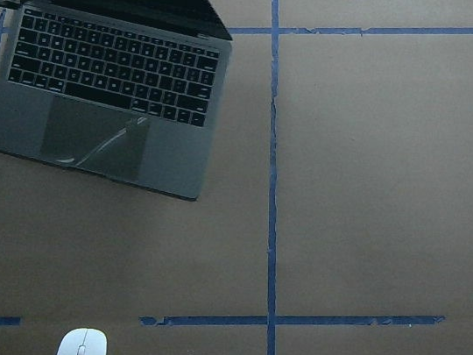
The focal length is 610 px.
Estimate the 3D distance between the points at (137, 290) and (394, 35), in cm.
49.6
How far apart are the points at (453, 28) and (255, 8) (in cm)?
29.3
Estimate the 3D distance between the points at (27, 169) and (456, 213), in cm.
57.2
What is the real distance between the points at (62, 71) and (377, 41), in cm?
44.2
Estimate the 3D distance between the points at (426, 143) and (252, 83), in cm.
25.4
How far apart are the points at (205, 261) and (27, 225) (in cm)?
23.6
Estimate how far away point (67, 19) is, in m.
0.824
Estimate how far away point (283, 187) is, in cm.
81.6
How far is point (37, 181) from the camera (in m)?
0.817
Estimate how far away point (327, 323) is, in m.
0.757
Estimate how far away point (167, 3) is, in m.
0.825
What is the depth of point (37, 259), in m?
0.779
